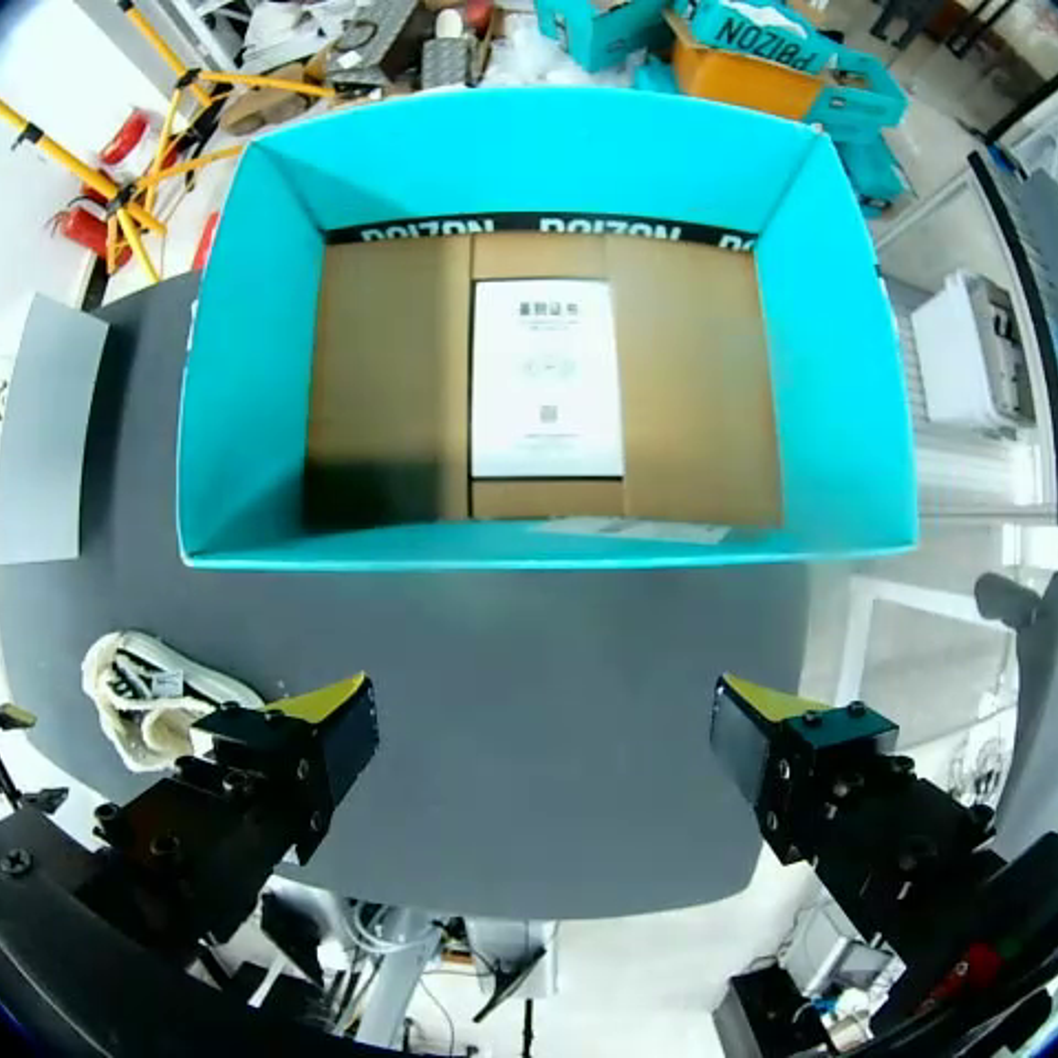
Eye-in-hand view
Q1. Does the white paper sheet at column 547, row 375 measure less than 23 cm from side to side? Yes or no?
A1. yes

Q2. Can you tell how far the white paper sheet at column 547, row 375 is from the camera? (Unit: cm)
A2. 34.9 cm

